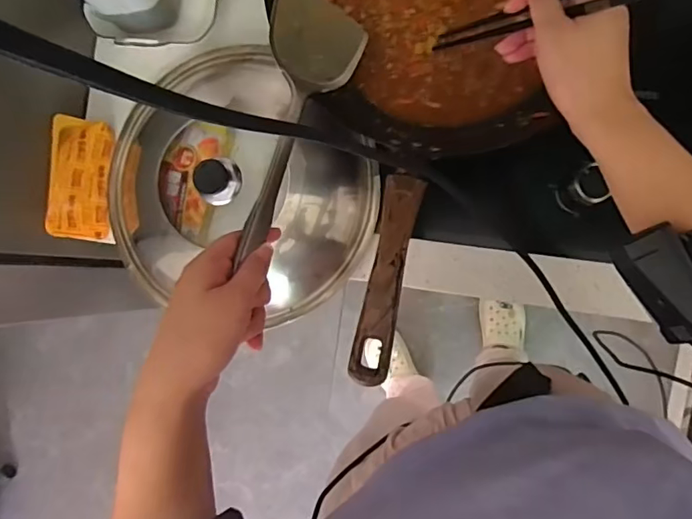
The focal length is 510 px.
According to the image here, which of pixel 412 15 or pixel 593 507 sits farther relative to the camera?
pixel 412 15

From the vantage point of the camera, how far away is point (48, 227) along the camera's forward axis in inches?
25.34

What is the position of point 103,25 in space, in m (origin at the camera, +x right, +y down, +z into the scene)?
(-0.306, -0.295, 0.651)

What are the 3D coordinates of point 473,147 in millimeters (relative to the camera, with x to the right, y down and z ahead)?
(115, -101, 464)

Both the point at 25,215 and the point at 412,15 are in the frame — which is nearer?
the point at 412,15

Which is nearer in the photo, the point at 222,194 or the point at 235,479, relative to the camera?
the point at 222,194

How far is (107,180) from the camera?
68.9 centimetres

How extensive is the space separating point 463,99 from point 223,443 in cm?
134.2

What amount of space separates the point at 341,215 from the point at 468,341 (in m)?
0.824

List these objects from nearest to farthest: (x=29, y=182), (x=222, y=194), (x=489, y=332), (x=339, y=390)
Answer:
(x=222, y=194)
(x=29, y=182)
(x=489, y=332)
(x=339, y=390)

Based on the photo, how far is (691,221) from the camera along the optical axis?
306 millimetres

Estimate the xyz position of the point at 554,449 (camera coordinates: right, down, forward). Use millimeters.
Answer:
(130, 118, 318)

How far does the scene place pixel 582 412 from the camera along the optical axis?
37.2 centimetres

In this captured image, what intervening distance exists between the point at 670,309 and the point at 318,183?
1.353 feet

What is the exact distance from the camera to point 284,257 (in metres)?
0.669

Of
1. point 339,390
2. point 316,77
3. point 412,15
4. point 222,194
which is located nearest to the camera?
point 316,77

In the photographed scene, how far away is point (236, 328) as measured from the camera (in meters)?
0.323

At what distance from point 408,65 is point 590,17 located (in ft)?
0.686

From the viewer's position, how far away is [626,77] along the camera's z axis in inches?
13.44

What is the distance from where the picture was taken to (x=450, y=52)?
0.513 meters

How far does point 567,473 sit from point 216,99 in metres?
0.610

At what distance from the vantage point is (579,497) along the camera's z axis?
273 mm

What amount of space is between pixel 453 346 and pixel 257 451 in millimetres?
642
